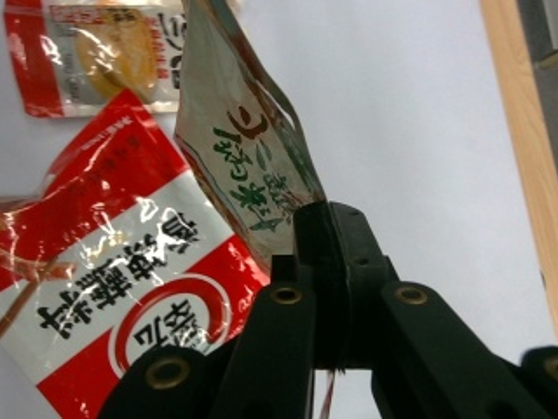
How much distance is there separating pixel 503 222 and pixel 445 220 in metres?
0.07

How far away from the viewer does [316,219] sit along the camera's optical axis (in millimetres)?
108

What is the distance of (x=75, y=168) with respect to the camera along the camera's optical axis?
0.783 ft

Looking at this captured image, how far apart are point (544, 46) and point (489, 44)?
1.19 m

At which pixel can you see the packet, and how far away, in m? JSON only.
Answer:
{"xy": [250, 164], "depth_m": 0.142}

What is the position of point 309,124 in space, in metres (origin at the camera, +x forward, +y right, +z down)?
(0.319, 0.026, -0.071)

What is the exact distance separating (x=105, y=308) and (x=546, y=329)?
1.354ft

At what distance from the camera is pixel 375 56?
0.35m

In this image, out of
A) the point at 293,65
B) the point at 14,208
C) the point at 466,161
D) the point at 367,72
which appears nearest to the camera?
the point at 14,208

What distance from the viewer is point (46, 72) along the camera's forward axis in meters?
0.24

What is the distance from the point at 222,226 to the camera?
11.24 inches

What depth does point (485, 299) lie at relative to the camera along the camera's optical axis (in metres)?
0.36

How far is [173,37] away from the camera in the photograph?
28.4cm

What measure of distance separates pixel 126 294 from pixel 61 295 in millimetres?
37

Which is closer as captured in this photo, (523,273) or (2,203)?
(2,203)

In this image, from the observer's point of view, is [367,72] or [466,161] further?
[466,161]

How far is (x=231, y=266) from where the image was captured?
283 millimetres

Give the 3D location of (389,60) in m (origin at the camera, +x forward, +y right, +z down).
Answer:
(0.353, 0.105, -0.141)
